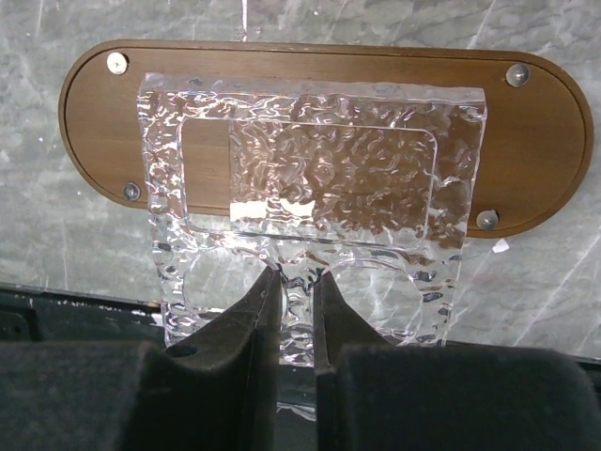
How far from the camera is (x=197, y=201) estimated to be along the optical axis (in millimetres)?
130

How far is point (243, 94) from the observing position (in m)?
0.116

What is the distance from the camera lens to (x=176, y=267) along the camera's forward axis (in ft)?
0.456

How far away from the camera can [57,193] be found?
0.305 metres

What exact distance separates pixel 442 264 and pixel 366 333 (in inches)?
2.01

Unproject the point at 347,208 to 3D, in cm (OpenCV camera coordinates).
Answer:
(1.5, -0.5, 12.4)

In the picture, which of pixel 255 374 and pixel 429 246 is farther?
pixel 429 246

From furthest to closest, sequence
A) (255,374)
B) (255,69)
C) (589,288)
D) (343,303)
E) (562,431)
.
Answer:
1. (589,288)
2. (255,69)
3. (343,303)
4. (255,374)
5. (562,431)

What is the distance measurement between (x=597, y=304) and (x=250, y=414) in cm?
27.6

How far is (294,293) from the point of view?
0.137 m

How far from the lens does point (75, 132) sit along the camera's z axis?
25.9 centimetres

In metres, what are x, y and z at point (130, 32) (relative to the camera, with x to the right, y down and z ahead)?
(-0.109, -0.123, 0.261)

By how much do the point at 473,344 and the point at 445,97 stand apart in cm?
22.3

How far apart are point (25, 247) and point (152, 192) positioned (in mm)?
258

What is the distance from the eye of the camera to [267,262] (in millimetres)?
135

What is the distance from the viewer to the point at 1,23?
27.5 centimetres

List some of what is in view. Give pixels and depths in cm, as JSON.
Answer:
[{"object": "tray", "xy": [550, 132], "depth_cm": 20.9}]

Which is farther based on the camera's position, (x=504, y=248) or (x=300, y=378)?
(x=300, y=378)
